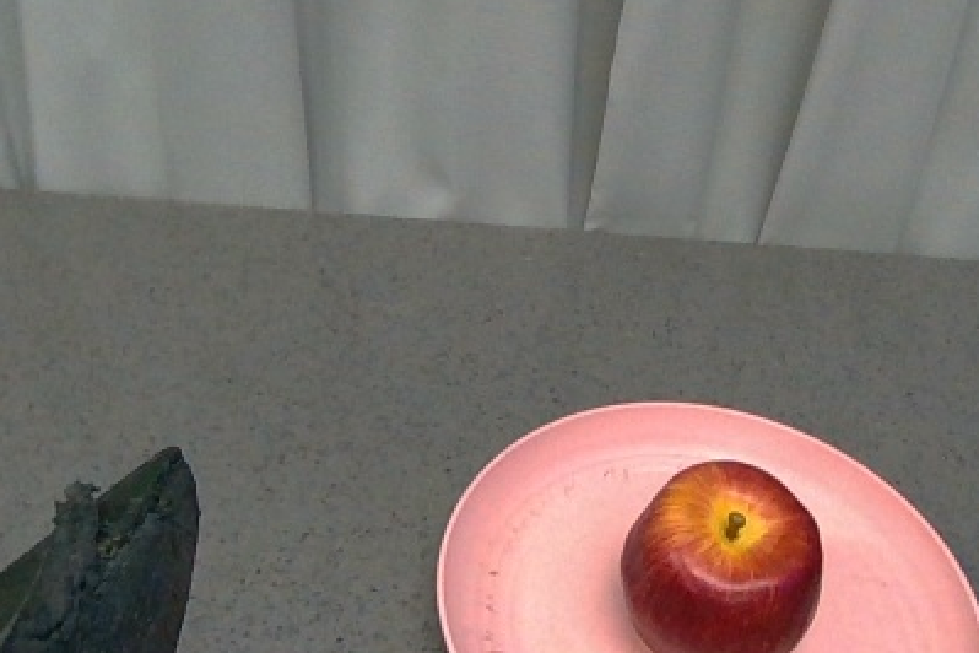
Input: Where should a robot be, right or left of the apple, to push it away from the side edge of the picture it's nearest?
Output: right
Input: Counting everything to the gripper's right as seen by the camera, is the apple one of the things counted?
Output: yes
